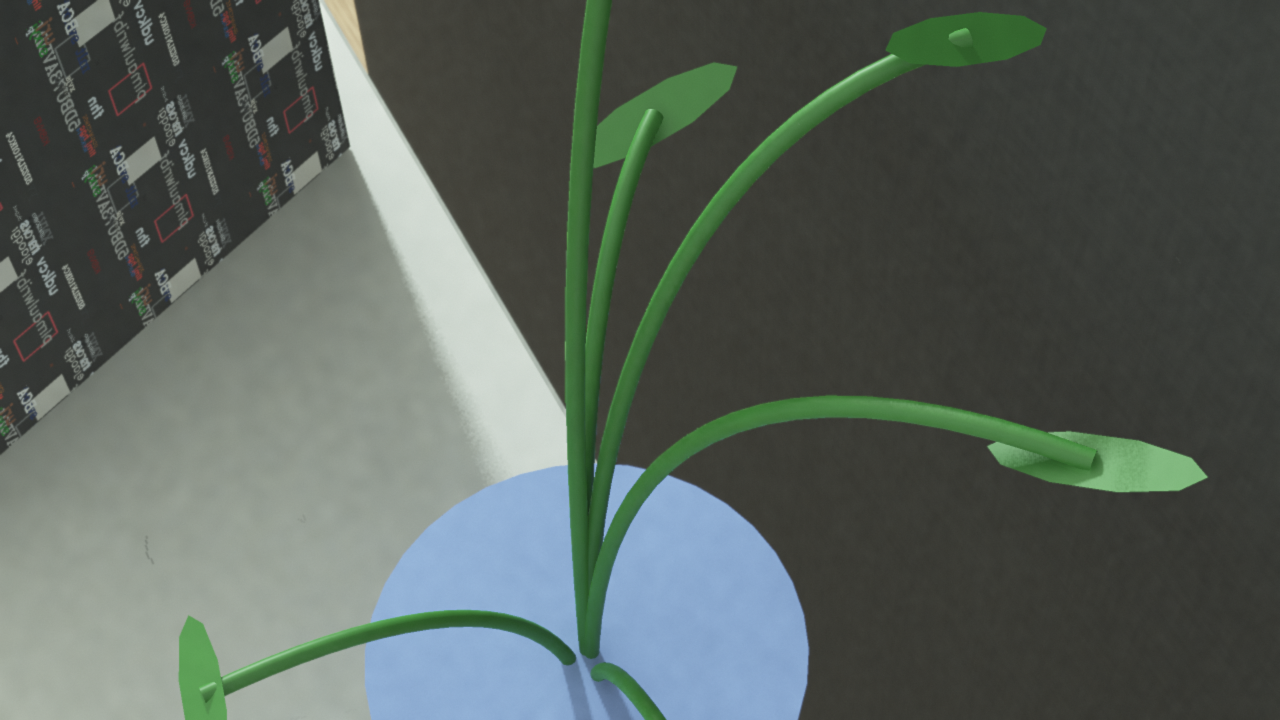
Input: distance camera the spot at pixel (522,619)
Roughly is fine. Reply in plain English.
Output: Looking through the camera, the spot at pixel (522,619) is about 45 centimeters away.
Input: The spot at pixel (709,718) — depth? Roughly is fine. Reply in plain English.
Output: Along the camera's viewing axis, the spot at pixel (709,718) is 47 centimeters out.
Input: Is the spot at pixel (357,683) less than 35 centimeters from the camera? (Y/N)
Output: N
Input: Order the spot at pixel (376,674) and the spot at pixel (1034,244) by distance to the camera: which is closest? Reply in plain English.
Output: Of the spot at pixel (376,674) and the spot at pixel (1034,244), the camera is closer to the spot at pixel (376,674).
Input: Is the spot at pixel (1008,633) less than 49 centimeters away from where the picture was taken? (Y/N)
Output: N
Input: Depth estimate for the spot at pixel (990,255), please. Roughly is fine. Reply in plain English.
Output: The camera sees the spot at pixel (990,255) at a depth of 66 centimeters.
